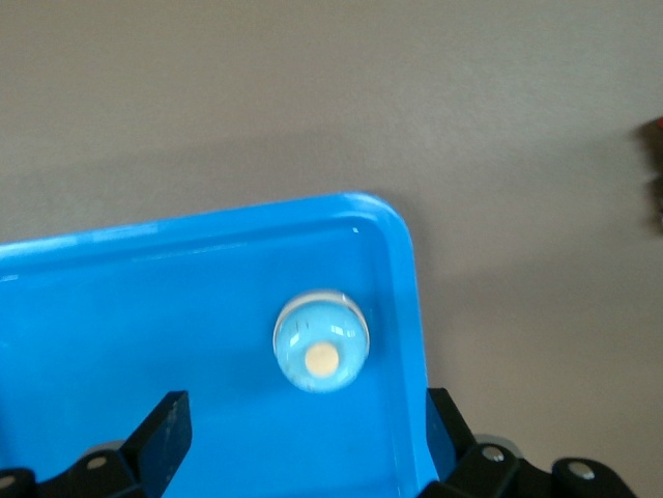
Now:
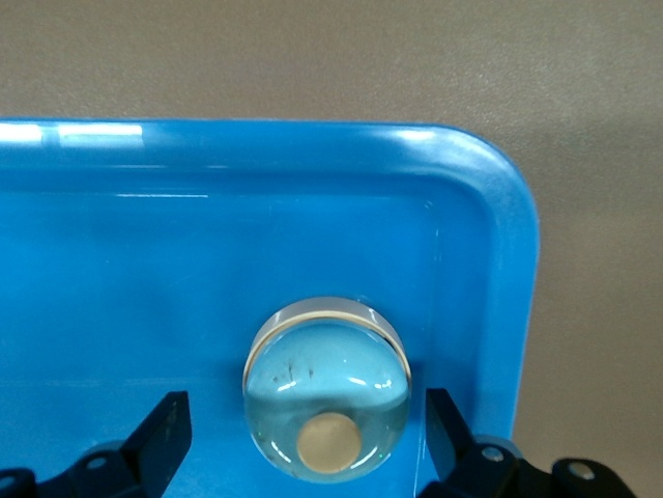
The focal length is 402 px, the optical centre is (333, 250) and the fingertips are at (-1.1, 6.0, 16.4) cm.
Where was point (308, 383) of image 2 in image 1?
[307, 331]
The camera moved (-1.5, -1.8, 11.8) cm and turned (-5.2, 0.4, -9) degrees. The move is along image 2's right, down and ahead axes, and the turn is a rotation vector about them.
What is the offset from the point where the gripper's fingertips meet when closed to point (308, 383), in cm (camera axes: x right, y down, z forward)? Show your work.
Match in image 1: (307, 331)
Lens distortion: small
Without the rotation = (307, 331) rotated by (5.2, -0.4, 9) degrees = (295, 289)
Disparity in y = 289 - 383 = -94 px
Pixels from centre = 289 - 250 = 39 px
Depth = (focal length · move down - pixels from centre · move ahead) / disparity = (402 · (-1.8) - 39 · 11.8) / (-94) = (-723.6 - 460.2) / (-94) = -1183.8 / (-94) = 12.6 cm
Right of the camera = (x - centre x) · depth / focal length = (308 - 333) · 12.6 / 402 = -0.8 cm
Down from the camera = (y - centre y) · depth / focal length = (383 - 250) · 12.6 / 402 = 4.2 cm
From the fingertips = (right, down, depth) - fingertips = (-0.8, 4.2, 12.6) - (-1.1, 6.0, 16.4) = (0.3, -1.8, -3.8) cm
Between the fingers? no
